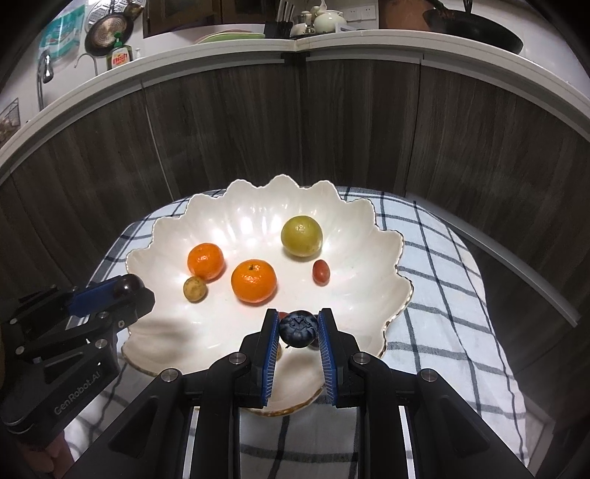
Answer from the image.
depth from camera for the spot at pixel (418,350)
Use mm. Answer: 182 millimeters, roughly.
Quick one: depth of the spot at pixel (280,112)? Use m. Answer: Somewhere near 0.584 meters.
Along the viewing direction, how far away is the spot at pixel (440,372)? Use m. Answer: Close to 0.159 meters.
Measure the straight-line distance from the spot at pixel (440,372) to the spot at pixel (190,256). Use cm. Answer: My estimate is 29.1 centimeters.
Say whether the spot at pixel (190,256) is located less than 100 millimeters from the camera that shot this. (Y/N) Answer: N
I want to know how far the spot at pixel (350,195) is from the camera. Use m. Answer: Roughly 0.382 meters.
